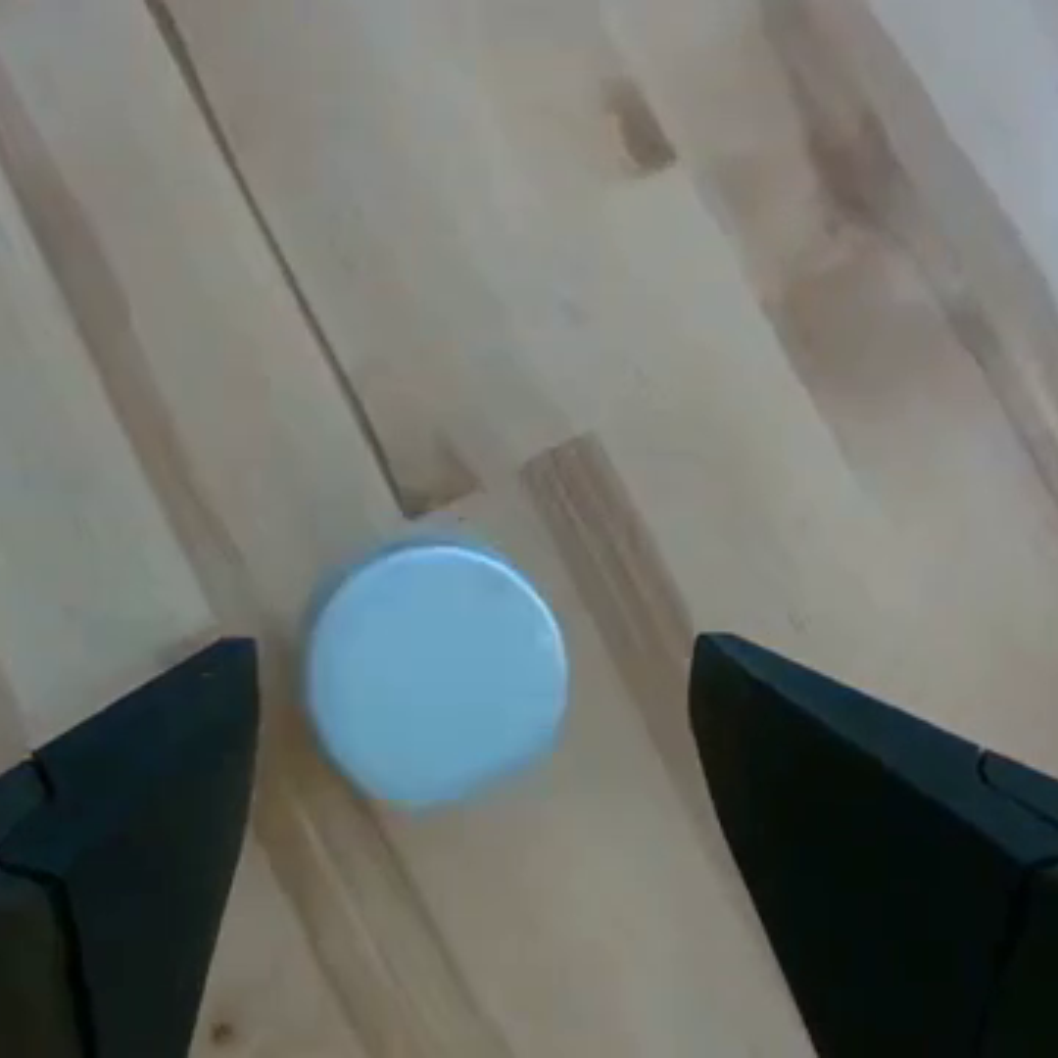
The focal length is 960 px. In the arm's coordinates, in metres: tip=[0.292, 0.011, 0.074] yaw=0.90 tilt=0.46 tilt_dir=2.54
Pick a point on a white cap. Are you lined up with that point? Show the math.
White cap: at (436, 671)
Spot straight below the gripper: (499, 684)
Gap right in the picture ≈ -0.007 m
Gap up in the picture ≈ 0.002 m
Picture right, in the arm's axes = (cos(yaw), sin(yaw)) = (cos(0.90), sin(0.90)) = (0.622, 0.783)
Picture up, in the arm's axes = (-sin(yaw), cos(yaw)) = (-0.783, 0.622)
Move = gap right * picture right + gap up * picture up = -0.007 * (0.622, 0.783) + 0.002 * (-0.783, 0.622) = (-0.006, -0.004) m
Target = tip + move = (0.292, 0.011) + (-0.006, -0.004) = (0.286, 0.007) m
Distance to move = sqrt((-0.006)^2 + (-0.004)^2) = 0.007 m
Lined up (within 0.02 m)? 0.007 < 0.02, so yes
